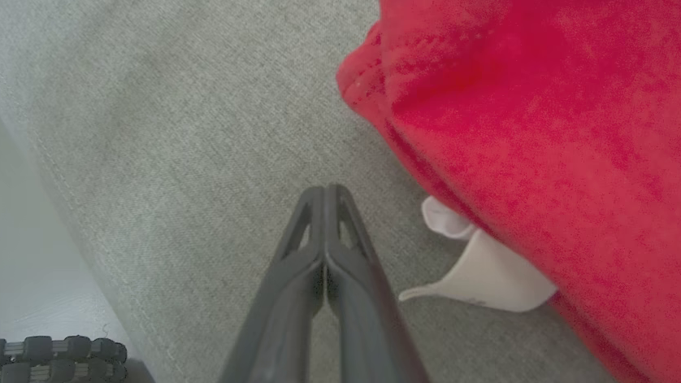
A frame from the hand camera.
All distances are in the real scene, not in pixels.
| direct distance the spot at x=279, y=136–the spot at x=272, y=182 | 2 centimeters |
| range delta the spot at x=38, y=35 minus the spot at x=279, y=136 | 7 centimeters |
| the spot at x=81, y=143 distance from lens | 19 centimeters |
